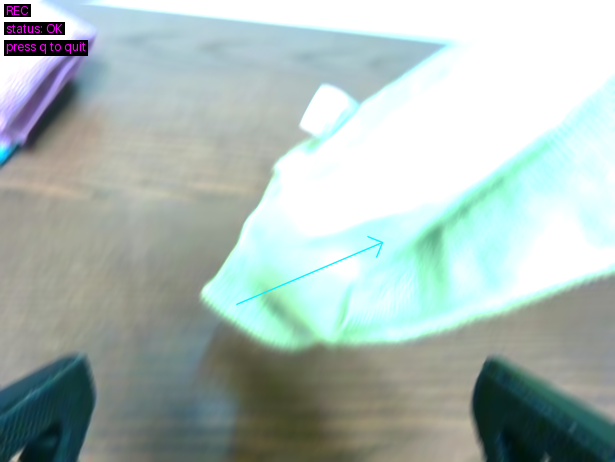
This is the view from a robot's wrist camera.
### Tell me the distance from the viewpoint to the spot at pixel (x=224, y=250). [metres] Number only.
0.28

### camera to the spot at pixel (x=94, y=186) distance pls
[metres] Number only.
0.29

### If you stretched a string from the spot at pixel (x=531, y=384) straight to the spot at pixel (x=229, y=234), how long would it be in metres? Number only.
0.23

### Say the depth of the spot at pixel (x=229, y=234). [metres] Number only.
0.29

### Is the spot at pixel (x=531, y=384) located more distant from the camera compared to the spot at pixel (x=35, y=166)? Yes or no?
No.

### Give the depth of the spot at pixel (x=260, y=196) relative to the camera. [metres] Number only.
0.32

